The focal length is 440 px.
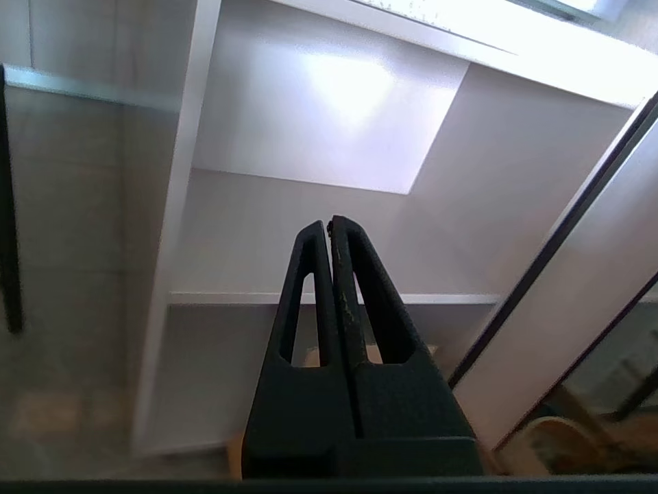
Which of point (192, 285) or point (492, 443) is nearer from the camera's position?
point (192, 285)

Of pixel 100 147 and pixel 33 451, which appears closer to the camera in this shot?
pixel 33 451

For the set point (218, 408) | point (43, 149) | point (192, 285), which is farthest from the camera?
point (43, 149)

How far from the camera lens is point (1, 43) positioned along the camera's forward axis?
1681 mm

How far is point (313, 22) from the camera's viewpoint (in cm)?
67.9

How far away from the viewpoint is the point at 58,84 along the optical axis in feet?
6.05

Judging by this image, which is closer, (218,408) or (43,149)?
(218,408)

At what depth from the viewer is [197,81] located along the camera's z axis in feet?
1.16

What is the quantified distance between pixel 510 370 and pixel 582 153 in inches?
13.98

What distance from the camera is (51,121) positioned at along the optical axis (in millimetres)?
1676

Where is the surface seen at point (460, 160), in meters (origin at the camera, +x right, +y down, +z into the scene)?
(0.245, -0.161, 0.845)

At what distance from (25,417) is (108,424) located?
0.15m

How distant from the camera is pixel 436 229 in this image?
2.832ft

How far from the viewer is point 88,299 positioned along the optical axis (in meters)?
1.02

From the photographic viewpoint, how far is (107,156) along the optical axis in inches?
62.75

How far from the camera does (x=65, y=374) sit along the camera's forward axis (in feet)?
2.78

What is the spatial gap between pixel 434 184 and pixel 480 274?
0.719 ft

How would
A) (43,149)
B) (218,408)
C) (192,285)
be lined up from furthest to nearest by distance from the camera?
(43,149) > (218,408) > (192,285)

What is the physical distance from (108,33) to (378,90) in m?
1.57

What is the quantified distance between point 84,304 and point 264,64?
2.340 ft

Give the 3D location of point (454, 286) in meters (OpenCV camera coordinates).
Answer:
(0.197, 0.062, 0.711)

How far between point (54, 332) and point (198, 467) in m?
0.44

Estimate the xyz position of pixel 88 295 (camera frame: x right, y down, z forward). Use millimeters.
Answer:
(-590, 118, 1032)
